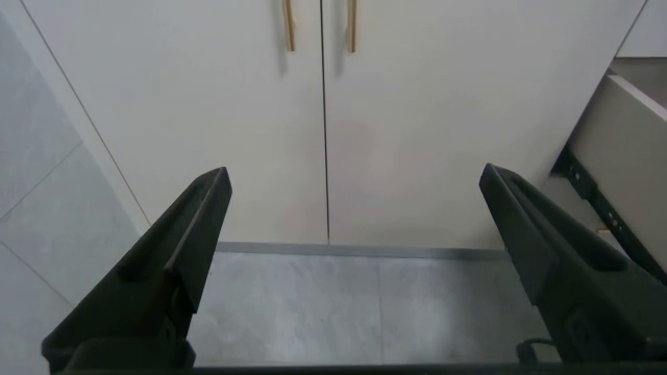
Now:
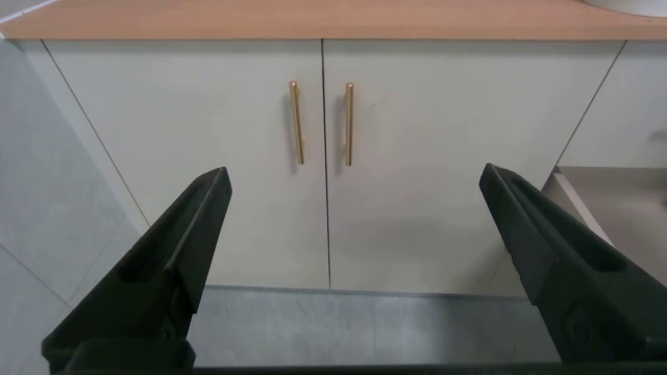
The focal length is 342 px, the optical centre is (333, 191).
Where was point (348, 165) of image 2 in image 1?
[351, 52]
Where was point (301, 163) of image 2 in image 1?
[292, 50]
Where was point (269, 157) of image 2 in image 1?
[251, 43]
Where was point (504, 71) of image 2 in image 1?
out of view
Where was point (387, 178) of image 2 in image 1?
[398, 73]
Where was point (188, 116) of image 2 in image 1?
out of view
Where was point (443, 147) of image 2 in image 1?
[471, 22]
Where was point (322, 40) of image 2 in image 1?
out of view
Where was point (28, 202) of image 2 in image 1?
out of view
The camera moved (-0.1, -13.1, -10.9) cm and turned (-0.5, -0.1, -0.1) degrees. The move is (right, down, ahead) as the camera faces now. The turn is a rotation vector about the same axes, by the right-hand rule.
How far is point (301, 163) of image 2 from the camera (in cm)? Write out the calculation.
In image 1: (292, 50)
Lens distortion: small
With the camera's turn undone = (292, 50) rotated by (0.5, 0.1, 0.1) degrees = (293, 46)
Disparity in y = 46 − 163 = -117 px
Pixels from centre = 46 − 191 = -145 px
Depth = (focal length × move down − pixels from centre × move ahead) ÷ disparity = (342 × (-13.1) − (-145) × (-10.9)) ÷ (-117) = (-4480.2 − 1580.5) ÷ (-117) = -6060.7 ÷ (-117) = 51.8 cm
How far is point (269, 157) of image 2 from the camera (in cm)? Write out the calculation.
In image 1: (251, 43)
Lens distortion: small
With the camera's turn undone = (251, 43) rotated by (0.5, 0.1, 0.1) degrees = (252, 39)
Disparity in y = 39 − 157 = -118 px
Pixels from centre = 39 − 191 = -152 px
Depth = (focal length × move down − pixels from centre × move ahead) ÷ disparity = (342 × (-13.1) − (-152) × (-10.9)) ÷ (-118) = (-4480.2 − 1656.8) ÷ (-118) = -6137 ÷ (-118) = 52.0 cm
